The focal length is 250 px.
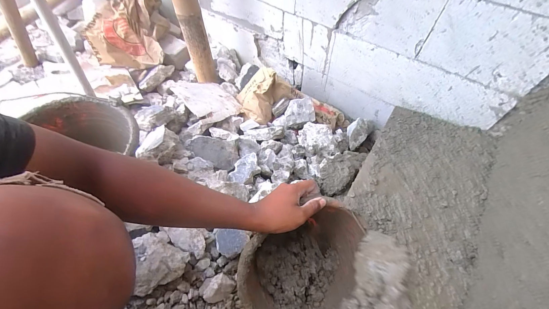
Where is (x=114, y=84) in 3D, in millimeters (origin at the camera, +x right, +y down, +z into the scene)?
(-711, -310, 1118)

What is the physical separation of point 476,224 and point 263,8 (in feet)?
3.435

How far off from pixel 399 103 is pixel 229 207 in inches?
34.09

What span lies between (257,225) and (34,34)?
2197mm

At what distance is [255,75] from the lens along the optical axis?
1002 millimetres

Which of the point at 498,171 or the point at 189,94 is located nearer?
the point at 498,171

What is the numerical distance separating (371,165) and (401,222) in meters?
0.181

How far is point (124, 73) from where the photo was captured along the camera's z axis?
1.188m

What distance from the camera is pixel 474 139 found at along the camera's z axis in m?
0.835

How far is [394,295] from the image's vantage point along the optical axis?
318mm

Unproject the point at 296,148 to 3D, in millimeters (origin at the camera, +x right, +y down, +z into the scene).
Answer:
(80, -21, 900)

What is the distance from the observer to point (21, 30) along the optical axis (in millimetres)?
1298

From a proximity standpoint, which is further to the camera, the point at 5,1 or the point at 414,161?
the point at 5,1

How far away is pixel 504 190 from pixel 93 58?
1.974 meters

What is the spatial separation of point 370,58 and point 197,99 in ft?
2.171

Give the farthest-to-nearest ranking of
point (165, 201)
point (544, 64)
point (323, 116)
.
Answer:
point (323, 116)
point (544, 64)
point (165, 201)

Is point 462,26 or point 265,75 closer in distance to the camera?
point 462,26

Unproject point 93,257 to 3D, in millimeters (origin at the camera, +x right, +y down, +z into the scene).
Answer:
(-117, 66, 162)

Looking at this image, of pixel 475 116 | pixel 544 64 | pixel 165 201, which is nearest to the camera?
pixel 165 201

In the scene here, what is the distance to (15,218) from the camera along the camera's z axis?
13.9cm

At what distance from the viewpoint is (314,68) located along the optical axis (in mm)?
1118

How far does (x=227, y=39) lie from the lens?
130.4 centimetres

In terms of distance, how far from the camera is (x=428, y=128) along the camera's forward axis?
0.872 m
